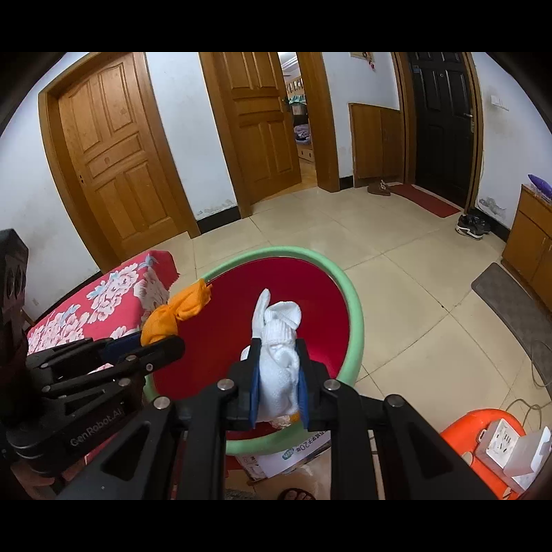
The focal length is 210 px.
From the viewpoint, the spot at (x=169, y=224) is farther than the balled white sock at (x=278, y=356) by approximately 1.50 m.
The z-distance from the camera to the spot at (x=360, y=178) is 1.77 m.
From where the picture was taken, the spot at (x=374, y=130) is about 1.43 m away.
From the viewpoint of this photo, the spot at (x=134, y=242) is 1.56 m away.
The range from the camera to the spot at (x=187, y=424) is 0.06 m.
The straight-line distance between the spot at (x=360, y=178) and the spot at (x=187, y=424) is 2.25 m.
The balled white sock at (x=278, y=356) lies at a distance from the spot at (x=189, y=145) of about 1.60 m.
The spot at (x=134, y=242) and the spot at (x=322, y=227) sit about 1.61 m from each other.
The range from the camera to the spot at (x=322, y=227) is 1.36 m.
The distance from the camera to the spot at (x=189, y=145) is 1.13 m.
